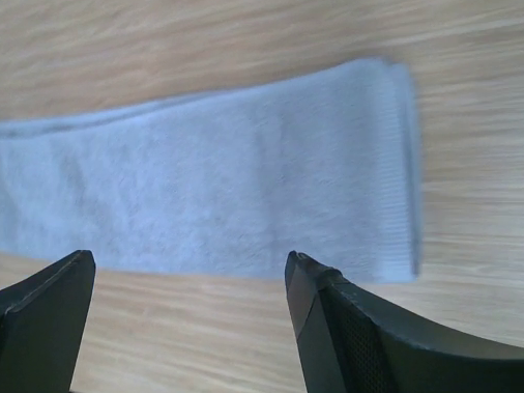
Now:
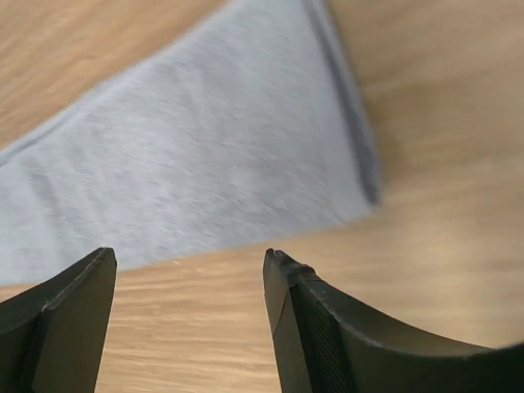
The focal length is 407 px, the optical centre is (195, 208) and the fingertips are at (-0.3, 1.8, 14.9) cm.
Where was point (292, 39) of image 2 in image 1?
[376, 119]
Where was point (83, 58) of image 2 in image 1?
[143, 68]
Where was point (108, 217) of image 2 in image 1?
[137, 220]
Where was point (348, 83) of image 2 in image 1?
[416, 171]
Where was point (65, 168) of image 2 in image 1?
[103, 162]
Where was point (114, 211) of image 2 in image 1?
[147, 216]
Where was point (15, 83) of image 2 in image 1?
[57, 64]
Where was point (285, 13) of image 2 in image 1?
[375, 96]
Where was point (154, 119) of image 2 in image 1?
[220, 146]
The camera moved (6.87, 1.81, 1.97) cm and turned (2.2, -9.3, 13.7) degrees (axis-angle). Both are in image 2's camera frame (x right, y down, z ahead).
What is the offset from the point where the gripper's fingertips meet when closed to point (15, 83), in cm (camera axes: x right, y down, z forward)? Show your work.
In image 1: (57, 64)
Lens distortion: small
Corrected for the turn = (57, 64) rotated by (-2.2, 9.3, -13.7) degrees = (102, 114)
Parallax in x = 102 − 15 = 87 px
Pixels from centre = 102 − 195 = -93 px
Depth = (focal length × move right − pixels from centre × move ahead) / parallax = (407 × 6.87 − (-93) × 1.97) / 87 = (2796.09 − (-183.21)) / 87 = 2979.3 / 87 = 34.2 cm
Right of the camera ≈ -15.4 cm
Down from the camera ≈ -10.6 cm
Offset = (right, down, depth) − fingertips = (-15.4, -10.6, 34.2) − (-0.3, 1.8, 14.9) = (-15.1, -12.4, 19.3) cm
Would the fingertips close on that exact spot? no
